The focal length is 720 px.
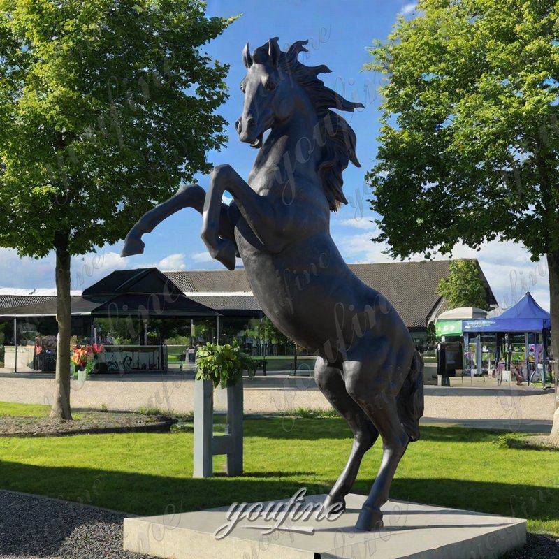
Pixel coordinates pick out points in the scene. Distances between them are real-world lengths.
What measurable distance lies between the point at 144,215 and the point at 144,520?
8.00ft

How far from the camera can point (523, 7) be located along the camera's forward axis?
1077 centimetres

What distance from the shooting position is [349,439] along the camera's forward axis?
1178cm

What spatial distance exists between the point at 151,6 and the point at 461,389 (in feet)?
47.5

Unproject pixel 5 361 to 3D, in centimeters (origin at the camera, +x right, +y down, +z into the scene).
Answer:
(-1359, 407, 3559)

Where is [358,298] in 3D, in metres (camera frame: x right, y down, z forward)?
(0.53, 0.13, 4.79)

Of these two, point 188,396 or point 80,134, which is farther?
point 188,396

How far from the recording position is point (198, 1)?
44.8ft

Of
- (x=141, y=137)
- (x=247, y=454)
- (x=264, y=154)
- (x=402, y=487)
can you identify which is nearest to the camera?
(x=264, y=154)

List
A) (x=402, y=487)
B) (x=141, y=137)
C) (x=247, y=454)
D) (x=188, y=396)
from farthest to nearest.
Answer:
1. (x=188, y=396)
2. (x=141, y=137)
3. (x=247, y=454)
4. (x=402, y=487)

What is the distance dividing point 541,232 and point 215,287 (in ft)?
141

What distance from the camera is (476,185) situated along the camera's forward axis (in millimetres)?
11602

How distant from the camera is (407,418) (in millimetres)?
5148

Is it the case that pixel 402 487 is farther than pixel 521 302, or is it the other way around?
pixel 521 302

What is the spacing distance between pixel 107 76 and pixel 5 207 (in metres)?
2.79

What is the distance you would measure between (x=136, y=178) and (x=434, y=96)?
529 cm

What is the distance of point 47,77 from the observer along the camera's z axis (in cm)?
1141

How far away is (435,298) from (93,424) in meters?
37.2

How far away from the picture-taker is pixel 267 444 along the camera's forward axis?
1143 centimetres

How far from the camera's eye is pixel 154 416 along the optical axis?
14648mm

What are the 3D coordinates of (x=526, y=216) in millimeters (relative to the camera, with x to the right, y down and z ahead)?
(3852, -986, 11203)

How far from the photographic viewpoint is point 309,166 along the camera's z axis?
4723mm
